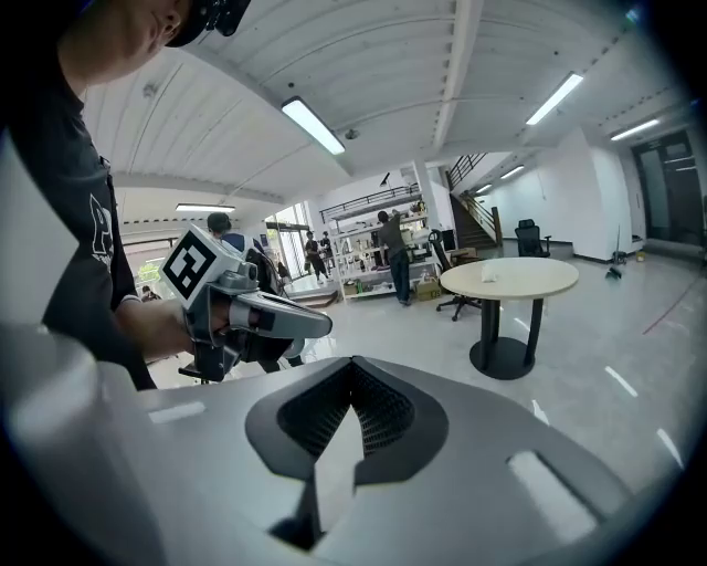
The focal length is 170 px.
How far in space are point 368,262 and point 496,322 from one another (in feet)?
8.71

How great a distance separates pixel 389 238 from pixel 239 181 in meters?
3.08

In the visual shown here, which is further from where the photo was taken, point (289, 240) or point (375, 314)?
point (289, 240)

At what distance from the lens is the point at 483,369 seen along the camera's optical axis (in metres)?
1.04

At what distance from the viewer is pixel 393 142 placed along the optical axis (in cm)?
260.2

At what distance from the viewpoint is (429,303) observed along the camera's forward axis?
2625 millimetres

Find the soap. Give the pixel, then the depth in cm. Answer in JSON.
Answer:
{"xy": [491, 271], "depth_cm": 89.6}

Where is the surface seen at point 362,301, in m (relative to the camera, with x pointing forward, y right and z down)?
(3.595, 0.177, 0.485)

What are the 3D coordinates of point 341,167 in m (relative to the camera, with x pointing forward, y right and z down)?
(2.877, -0.246, -2.143)

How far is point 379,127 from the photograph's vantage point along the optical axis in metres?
2.13

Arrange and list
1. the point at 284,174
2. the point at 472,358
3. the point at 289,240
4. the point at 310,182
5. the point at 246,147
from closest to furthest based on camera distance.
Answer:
the point at 472,358
the point at 246,147
the point at 284,174
the point at 310,182
the point at 289,240

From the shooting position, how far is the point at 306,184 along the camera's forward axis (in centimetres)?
364.4

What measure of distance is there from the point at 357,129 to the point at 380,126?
1.237ft

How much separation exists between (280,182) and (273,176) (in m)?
0.35

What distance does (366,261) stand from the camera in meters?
3.51

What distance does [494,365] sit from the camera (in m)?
1.03

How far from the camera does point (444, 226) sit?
16.605 ft
